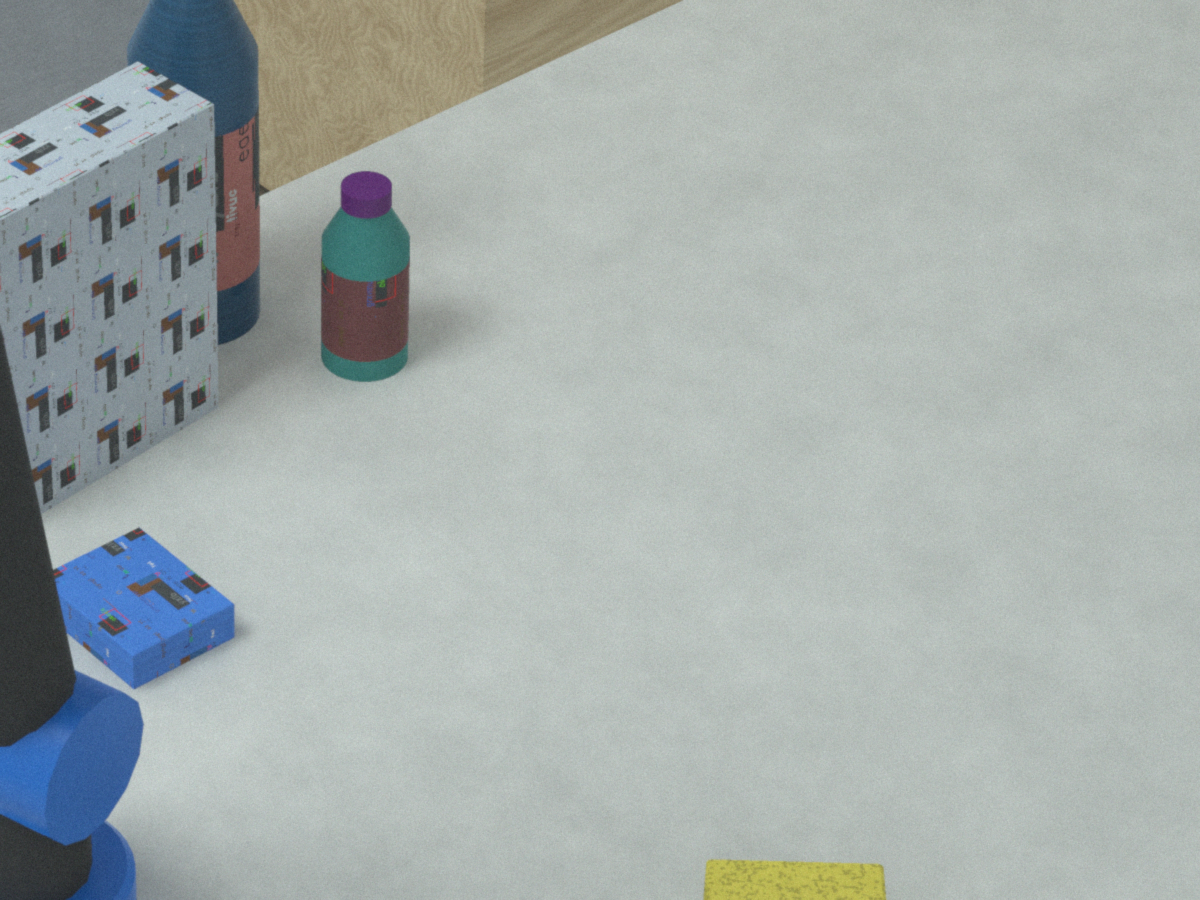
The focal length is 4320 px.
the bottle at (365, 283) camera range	2.5 meters
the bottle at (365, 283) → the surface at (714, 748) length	0.4 meters
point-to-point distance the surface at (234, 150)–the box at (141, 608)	0.3 meters
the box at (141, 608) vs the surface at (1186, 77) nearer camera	the box at (141, 608)
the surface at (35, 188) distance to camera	2.3 meters
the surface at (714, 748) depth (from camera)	2.3 meters
